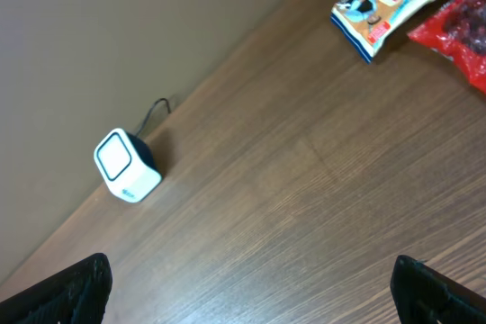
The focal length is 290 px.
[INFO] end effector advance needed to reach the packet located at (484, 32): 270 mm
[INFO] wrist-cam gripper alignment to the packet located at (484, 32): 249 mm to the right / 68 mm up
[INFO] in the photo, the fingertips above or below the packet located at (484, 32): below
